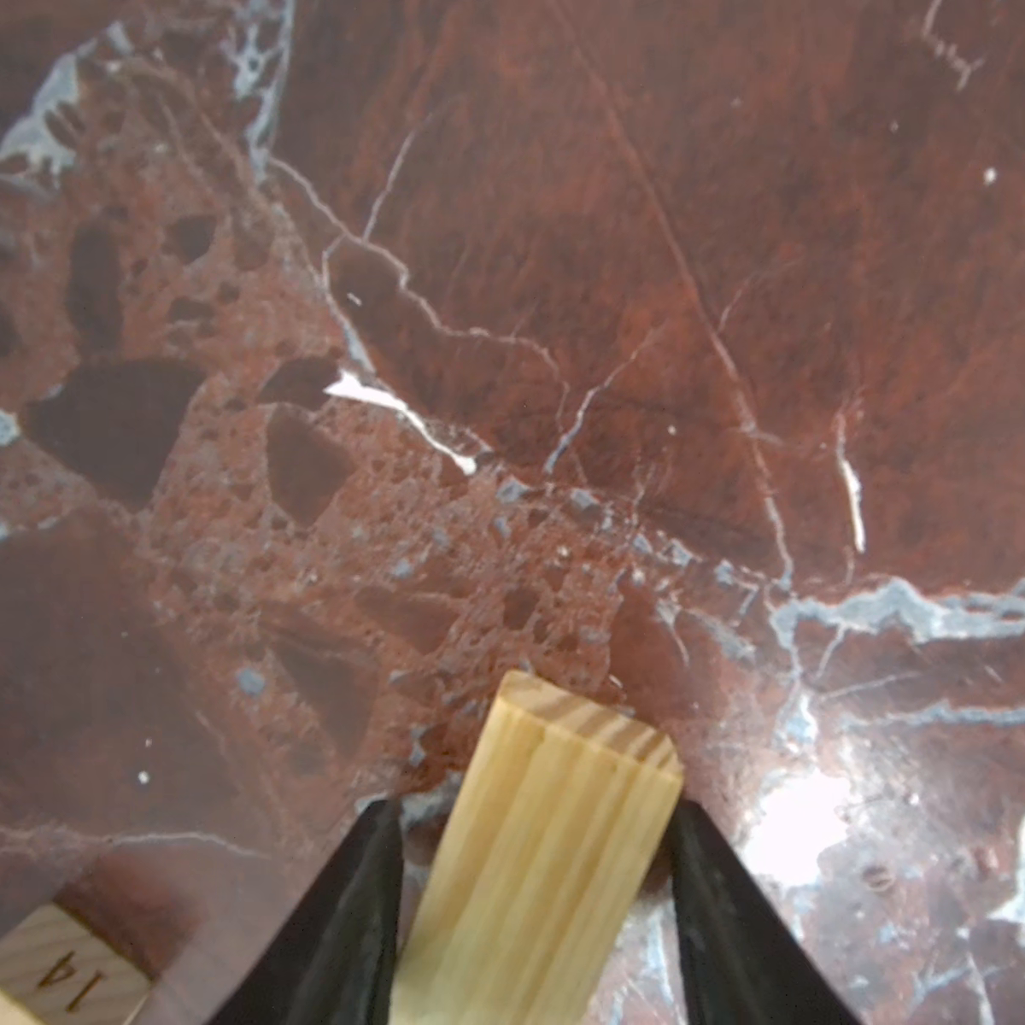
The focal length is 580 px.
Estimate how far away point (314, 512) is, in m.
0.10
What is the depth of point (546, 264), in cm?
9.1
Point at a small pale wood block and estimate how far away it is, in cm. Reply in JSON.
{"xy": [571, 792], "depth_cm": 8.3}
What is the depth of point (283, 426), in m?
0.10
